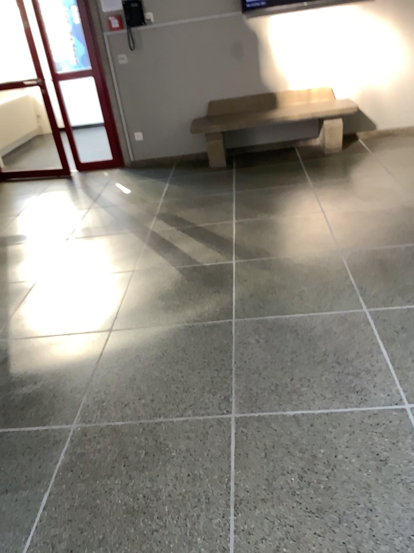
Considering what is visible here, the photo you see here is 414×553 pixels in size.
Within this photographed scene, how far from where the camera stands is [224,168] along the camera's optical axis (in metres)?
4.93

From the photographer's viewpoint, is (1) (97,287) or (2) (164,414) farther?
(1) (97,287)

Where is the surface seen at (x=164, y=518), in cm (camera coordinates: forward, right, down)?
(156, -15, 82)

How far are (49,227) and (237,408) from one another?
2819 mm

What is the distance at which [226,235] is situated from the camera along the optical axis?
136 inches

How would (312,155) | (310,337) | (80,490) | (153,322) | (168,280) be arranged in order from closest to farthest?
(80,490)
(310,337)
(153,322)
(168,280)
(312,155)

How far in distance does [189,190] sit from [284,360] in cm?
268

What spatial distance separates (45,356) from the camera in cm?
245

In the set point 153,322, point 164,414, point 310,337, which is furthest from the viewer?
point 153,322

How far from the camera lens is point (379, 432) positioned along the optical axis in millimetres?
1743

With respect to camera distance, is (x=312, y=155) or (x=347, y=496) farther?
(x=312, y=155)

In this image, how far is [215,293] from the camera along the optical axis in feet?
9.06

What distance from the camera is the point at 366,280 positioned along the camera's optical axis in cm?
265

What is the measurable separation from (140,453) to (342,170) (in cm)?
341

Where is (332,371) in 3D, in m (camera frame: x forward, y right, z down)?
(2.06, 0.55, 0.43)

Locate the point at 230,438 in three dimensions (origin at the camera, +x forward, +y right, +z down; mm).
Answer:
(1814, 89, 638)

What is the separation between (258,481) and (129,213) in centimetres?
295

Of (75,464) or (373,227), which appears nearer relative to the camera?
(75,464)

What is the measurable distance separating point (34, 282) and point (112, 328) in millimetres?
940

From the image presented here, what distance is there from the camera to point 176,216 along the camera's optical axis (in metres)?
3.95

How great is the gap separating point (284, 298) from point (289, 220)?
3.57 ft

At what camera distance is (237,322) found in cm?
249

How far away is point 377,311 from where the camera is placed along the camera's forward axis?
2389mm
